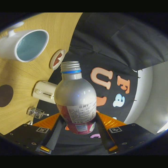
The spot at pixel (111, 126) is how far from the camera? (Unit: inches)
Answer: The depth is 3.4 in.
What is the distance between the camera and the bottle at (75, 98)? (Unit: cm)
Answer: The bottle at (75, 98) sits about 9.4 cm away.
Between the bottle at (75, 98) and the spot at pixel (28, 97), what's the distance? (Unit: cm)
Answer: Best guess: 42.0 cm.
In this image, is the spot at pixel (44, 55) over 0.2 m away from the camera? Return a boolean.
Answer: True
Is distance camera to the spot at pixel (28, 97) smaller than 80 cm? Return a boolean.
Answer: True
